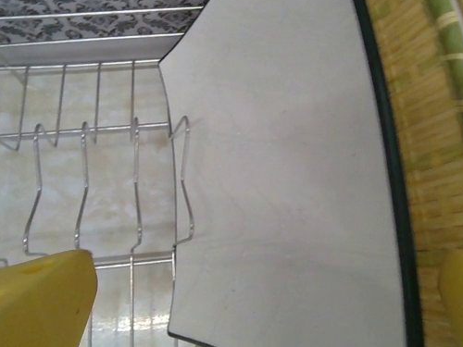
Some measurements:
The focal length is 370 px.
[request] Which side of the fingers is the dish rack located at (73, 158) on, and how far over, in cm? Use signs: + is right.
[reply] -16.8
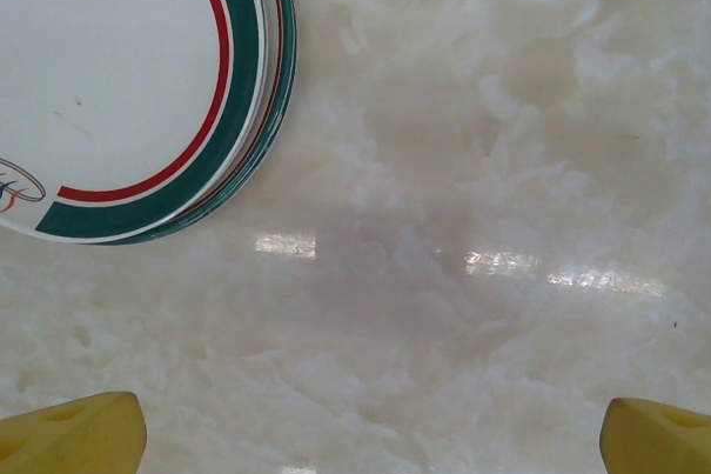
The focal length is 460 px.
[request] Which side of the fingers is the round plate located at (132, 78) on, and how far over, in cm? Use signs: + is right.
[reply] -12.1
